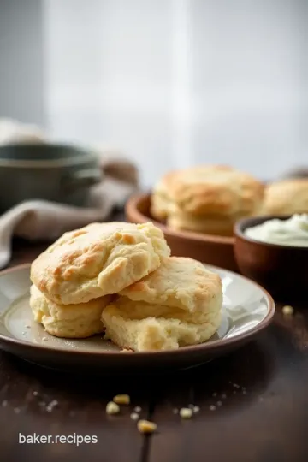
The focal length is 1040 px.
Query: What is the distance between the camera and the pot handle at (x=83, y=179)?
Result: Around 0.827 m.
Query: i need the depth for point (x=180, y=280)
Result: Around 0.539 m.
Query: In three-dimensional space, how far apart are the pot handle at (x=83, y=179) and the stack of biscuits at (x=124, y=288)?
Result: Around 0.312 m.
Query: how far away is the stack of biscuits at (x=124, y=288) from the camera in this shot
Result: Around 0.525 m.
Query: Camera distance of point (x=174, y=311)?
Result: Around 0.530 m.
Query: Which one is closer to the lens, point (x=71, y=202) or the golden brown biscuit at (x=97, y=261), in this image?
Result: The golden brown biscuit at (x=97, y=261).
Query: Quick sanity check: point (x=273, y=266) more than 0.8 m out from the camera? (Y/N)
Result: N.
